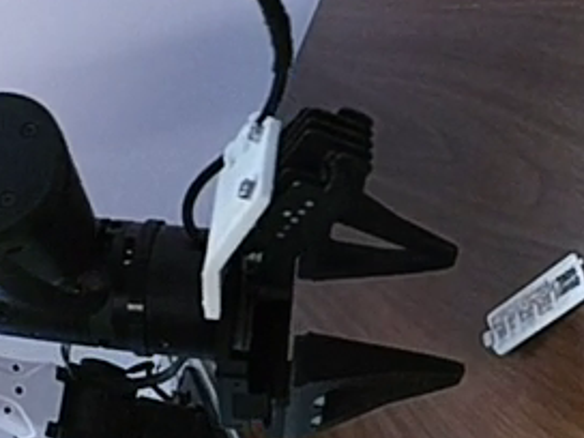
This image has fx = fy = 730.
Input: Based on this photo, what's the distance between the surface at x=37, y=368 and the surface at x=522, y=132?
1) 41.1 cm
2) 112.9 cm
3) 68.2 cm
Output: 1)
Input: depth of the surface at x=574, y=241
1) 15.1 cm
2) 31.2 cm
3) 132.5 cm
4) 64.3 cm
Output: 2)
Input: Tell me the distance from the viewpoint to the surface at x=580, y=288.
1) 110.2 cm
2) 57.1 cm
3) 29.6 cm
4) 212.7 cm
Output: 3)
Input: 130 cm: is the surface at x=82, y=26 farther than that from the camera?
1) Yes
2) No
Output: 2)
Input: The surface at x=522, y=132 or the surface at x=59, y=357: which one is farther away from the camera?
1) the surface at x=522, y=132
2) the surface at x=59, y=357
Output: 2)
